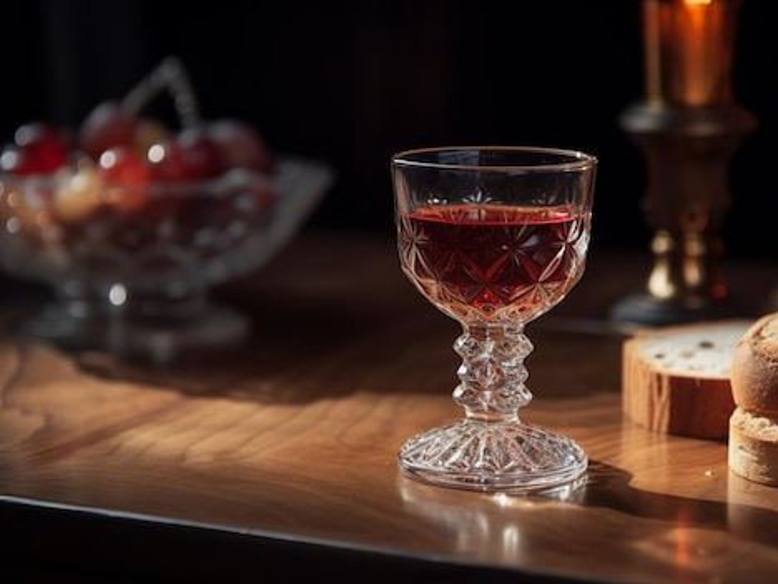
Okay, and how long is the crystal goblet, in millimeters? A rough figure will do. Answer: Roughly 146 millimetres.
